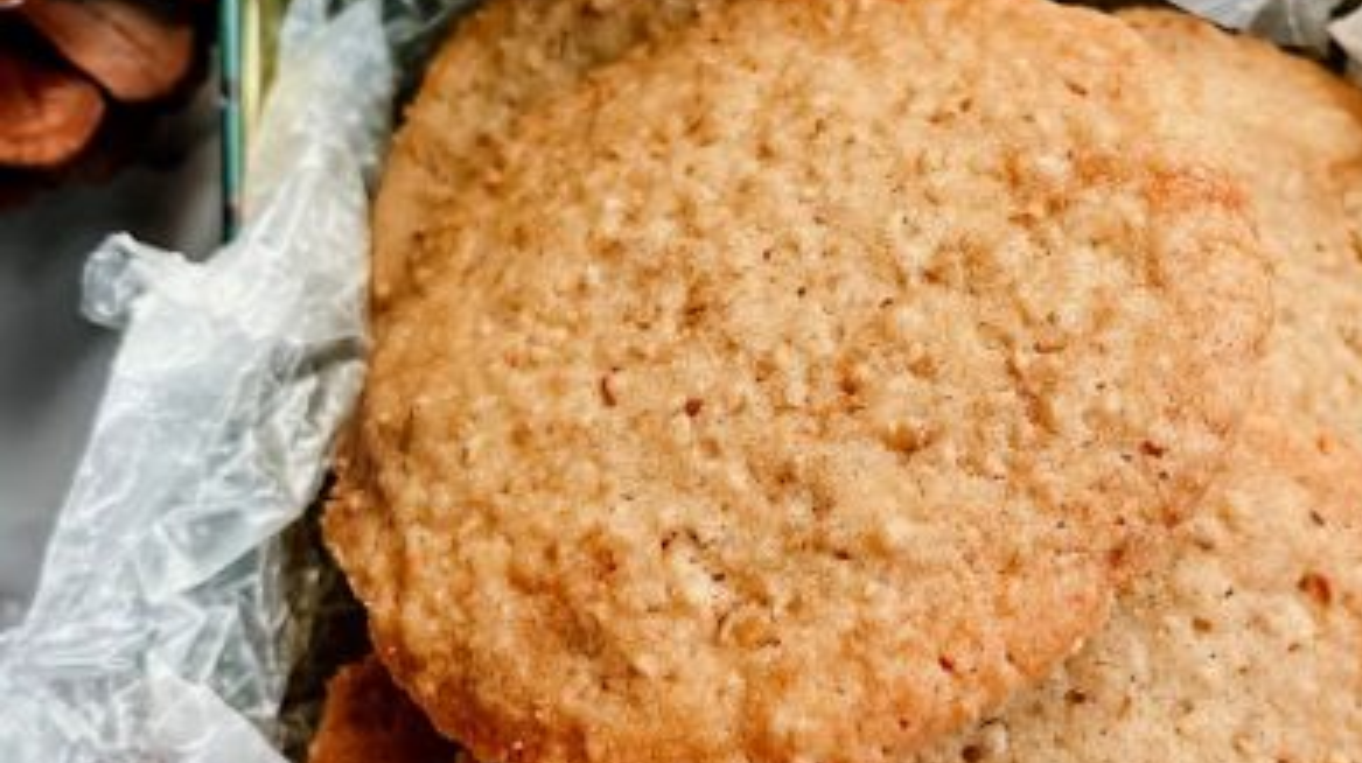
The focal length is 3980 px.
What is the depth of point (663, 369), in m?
0.368
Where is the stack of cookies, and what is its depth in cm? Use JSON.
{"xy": [912, 652], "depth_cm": 35.2}
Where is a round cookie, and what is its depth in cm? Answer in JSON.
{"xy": [796, 393], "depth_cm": 36.3}
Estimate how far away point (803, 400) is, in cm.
36.2
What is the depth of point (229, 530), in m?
0.402
